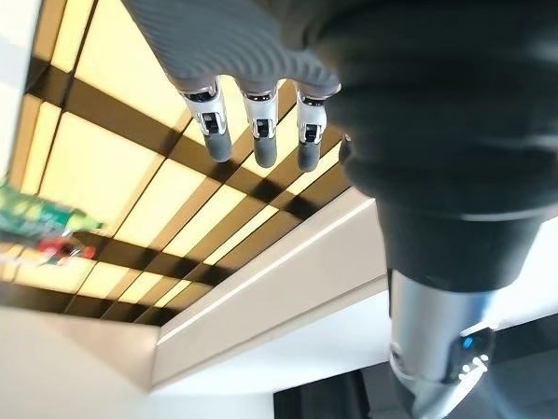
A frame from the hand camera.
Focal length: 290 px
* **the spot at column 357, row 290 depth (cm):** 67
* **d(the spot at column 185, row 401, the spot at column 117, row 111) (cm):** 122
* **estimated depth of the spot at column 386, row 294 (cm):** 64
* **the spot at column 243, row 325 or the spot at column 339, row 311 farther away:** spot at column 243, row 325
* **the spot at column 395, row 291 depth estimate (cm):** 8
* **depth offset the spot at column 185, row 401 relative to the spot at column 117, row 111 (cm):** 60
